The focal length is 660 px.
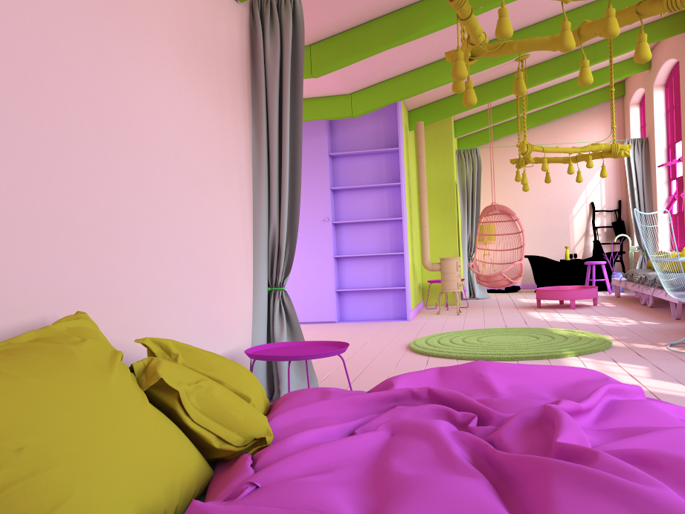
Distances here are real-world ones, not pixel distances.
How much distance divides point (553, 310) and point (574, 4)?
4.08m

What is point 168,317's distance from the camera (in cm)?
319

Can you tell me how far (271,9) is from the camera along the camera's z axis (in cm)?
462

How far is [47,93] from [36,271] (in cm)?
64

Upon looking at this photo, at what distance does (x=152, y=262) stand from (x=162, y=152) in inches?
21.9

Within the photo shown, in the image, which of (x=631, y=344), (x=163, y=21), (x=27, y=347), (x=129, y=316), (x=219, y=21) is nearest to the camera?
(x=27, y=347)

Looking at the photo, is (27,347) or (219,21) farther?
(219,21)

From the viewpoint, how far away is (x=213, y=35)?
3.96 metres

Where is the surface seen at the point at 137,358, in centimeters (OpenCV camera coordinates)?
(-90, 44, 289)

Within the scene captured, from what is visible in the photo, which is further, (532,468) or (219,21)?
(219,21)

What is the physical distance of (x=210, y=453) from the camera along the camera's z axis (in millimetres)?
2189

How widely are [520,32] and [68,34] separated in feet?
21.0

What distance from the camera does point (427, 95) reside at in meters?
9.51

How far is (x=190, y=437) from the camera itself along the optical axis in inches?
85.5

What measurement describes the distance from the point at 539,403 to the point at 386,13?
464 centimetres

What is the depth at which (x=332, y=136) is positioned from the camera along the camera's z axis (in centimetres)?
933

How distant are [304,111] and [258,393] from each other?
6124 millimetres

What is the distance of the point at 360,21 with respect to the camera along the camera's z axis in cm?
605

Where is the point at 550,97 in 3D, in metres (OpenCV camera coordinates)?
(3.65, -2.80, 11.61)

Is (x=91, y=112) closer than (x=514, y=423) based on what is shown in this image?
No

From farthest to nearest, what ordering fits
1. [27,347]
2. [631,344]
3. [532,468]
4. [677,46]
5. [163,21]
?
[677,46]
[631,344]
[163,21]
[27,347]
[532,468]

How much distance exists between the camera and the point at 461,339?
6572 millimetres

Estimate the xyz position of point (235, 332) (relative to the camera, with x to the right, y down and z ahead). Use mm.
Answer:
(-658, 467, 4045)
